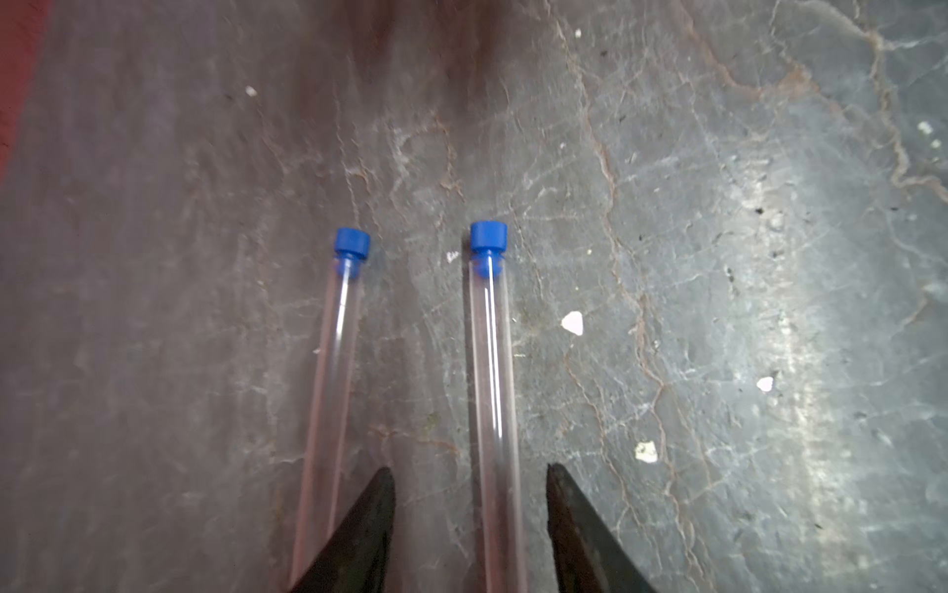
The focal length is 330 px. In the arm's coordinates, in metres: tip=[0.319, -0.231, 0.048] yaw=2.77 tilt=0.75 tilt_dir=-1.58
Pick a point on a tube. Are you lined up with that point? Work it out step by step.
Tube: pixel (501, 513)
Going straight down, the gripper lands at: (502, 453)
Offset right in the picture: about -0.001 m
Offset up in the picture: about -0.020 m
Picture right, in the arm's axes = (cos(yaw), sin(yaw)) = (cos(2.77), sin(2.77)) = (-0.932, 0.363)
Picture up, in the arm's axes = (-sin(yaw), cos(yaw)) = (-0.363, -0.932)
Move = offset right * picture right + offset up * picture up = -0.001 * (-0.932, 0.363) + (-0.020) * (-0.363, -0.932) = (0.008, 0.018) m
New position = tip + move = (0.319, -0.231) + (0.008, 0.018) = (0.327, -0.213) m
Length of the move = sqrt(0.008^2 + 0.018^2) = 0.01970 m
Lined up (within 0.02 m)? 0.01970 < 0.02, so yes
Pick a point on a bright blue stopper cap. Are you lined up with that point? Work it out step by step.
Bright blue stopper cap: pixel (489, 231)
Going straight down, the gripper lands at: (502, 453)
Offset right in the picture: about 0.000 m
Offset up in the picture: about 0.080 m
Picture right, in the arm's axes = (cos(yaw), sin(yaw)) = (cos(2.77), sin(2.77)) = (-0.932, 0.363)
Picture up, in the arm's axes = (-sin(yaw), cos(yaw)) = (-0.363, -0.932)
Move = offset right * picture right + offset up * picture up = 0.000 * (-0.932, 0.363) + 0.080 * (-0.363, -0.932) = (-0.029, -0.075) m
New position = tip + move = (0.319, -0.231) + (-0.029, -0.075) = (0.290, -0.306) m
Length of the move = sqrt((-0.029)^2 + (-0.075)^2) = 0.080 m
Lined up (within 0.02 m)? 0.080 >= 0.02, so no
